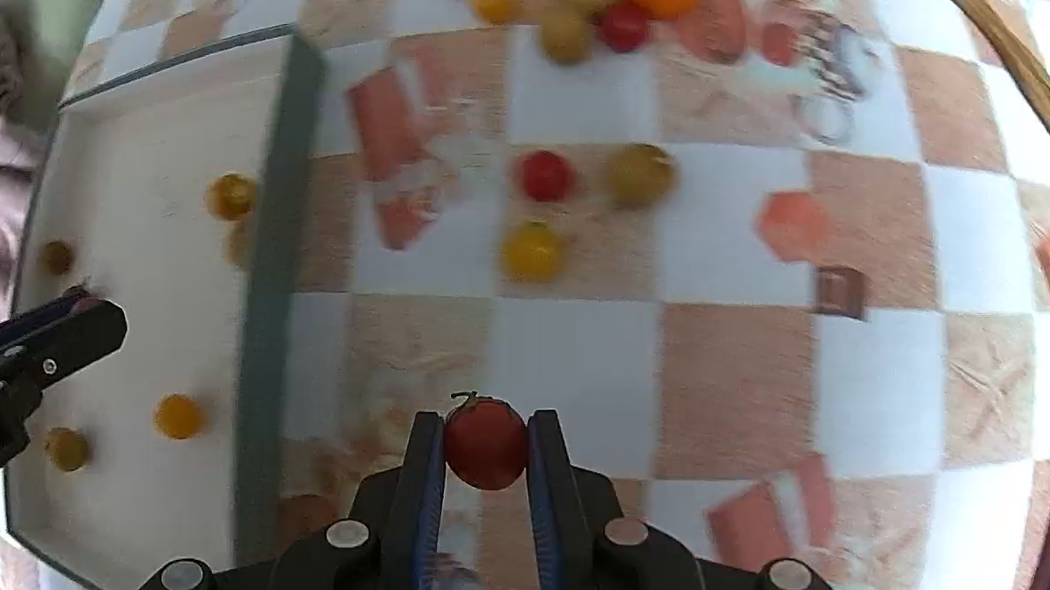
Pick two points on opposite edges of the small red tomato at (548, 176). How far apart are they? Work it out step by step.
Physical size ≈ 2.1 cm
Edge pixels: (520, 176), (574, 176)
Apparent size = 574 - 520 = 54 px
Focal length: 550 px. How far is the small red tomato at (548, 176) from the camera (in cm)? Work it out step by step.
Distance = focal length × physical size / apparent size = 550 × 2.1 / 54 = 21.4 cm
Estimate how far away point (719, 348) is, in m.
0.191
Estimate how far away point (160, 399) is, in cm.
24.3
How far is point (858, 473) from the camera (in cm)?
16.6
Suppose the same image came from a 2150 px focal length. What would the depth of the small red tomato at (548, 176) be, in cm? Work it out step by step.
Distance = focal length × physical size / apparent size = 2150 × 2.1 / 54 = 83.6 cm
